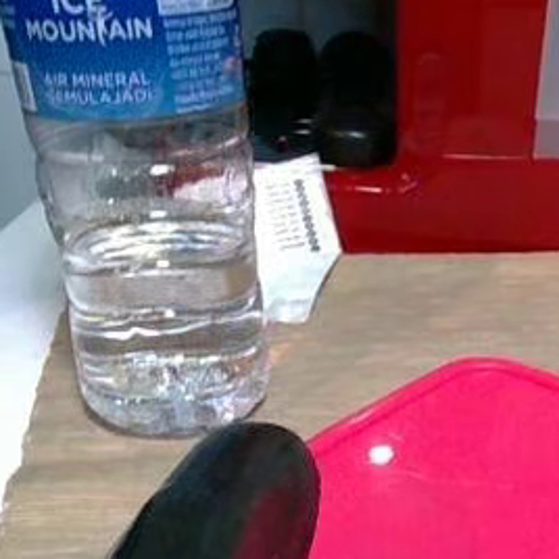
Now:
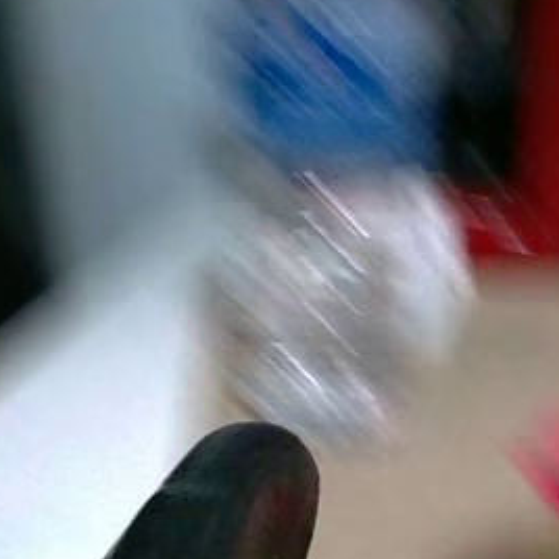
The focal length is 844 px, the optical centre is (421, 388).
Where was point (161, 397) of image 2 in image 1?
[3, 407]
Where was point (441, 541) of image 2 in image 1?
hidden
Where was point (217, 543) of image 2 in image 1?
on the gripper
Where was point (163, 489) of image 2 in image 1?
on the gripper
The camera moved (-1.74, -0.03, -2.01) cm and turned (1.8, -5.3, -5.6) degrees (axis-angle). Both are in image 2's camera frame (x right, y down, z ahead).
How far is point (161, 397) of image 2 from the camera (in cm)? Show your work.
Same point in image 1: (3, 407)
Lens distortion: small
Corrected for the turn = (3, 407) rotated by (-1.8, 5.3, 5.6) degrees = (95, 397)
Parallax in x = 95 − 161 = -66 px
Pixels from centre = 95 − 421 = -326 px
Depth = (focal length × move right − pixels from centre × move ahead) ÷ parallax = (844 × (-1.74) − (-326) × (-2.01)) ÷ (-66) = (-1468.56 − 655.26) ÷ (-66) = -2123.82 ÷ (-66) = 32.2 cm
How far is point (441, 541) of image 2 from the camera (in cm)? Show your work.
Same point in image 1: hidden, so can't triangulate
Depth ≈ 24.6 cm
